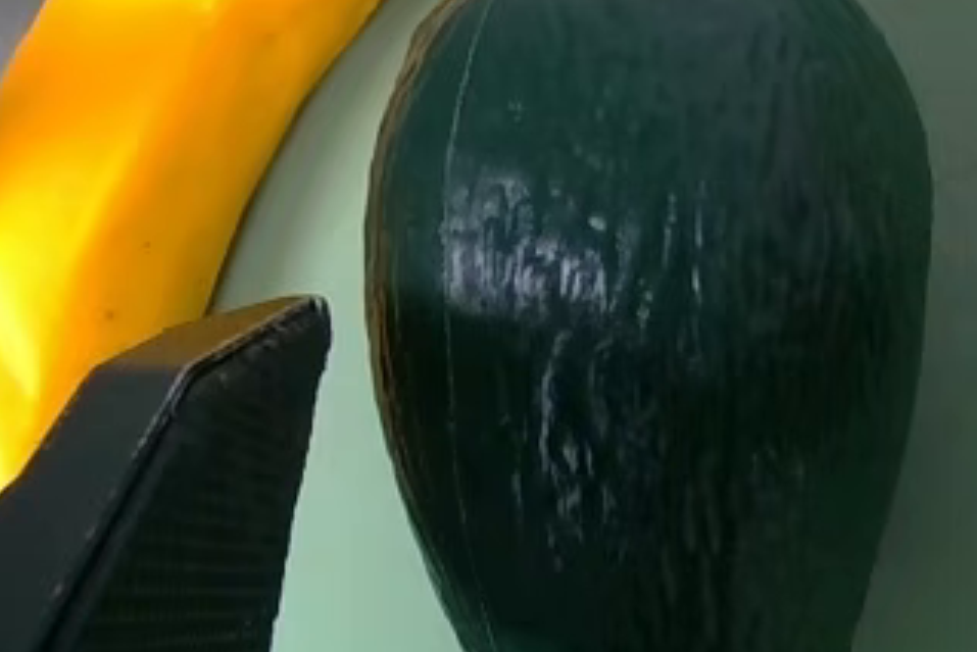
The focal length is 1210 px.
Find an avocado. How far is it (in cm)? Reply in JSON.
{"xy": [647, 353], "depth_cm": 8.8}
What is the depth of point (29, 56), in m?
0.17
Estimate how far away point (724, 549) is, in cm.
8.9
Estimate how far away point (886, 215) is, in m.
0.10
